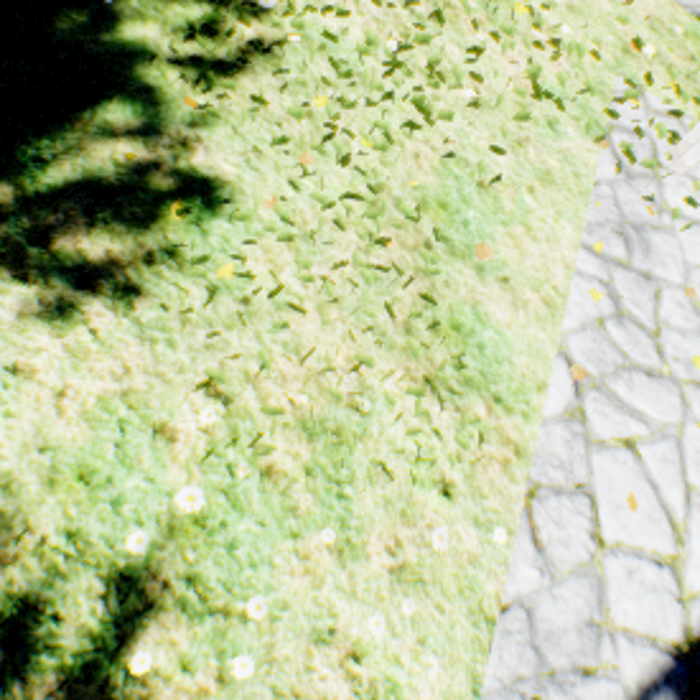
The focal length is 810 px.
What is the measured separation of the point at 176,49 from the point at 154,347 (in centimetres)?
165

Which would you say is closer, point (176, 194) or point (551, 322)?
point (176, 194)

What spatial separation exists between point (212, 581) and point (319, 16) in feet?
10.1

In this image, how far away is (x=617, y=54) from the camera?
5.35m

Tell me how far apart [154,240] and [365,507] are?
151 cm

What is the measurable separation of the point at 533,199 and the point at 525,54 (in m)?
1.16

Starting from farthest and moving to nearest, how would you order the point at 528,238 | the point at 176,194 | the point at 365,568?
the point at 528,238 → the point at 176,194 → the point at 365,568

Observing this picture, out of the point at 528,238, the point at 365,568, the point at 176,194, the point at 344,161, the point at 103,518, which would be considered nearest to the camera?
the point at 103,518

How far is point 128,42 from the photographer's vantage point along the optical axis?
412 cm

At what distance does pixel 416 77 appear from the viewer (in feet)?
15.3

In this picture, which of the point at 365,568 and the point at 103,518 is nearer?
the point at 103,518

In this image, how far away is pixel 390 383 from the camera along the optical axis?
3.83m

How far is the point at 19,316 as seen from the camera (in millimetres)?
3504

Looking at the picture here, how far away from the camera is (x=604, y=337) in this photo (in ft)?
14.4

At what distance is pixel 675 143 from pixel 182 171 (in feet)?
10.6

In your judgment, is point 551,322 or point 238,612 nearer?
point 238,612

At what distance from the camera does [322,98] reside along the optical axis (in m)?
4.37

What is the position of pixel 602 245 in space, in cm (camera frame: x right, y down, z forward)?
(147, -61, 461)

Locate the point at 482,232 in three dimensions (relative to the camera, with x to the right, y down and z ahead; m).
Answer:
(0.73, -0.65, 4.39)

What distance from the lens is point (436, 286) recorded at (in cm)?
418

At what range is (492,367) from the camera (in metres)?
4.11

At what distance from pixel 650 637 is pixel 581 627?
1.17ft

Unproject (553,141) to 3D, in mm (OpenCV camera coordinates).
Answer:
(1266, -1299, 4828)
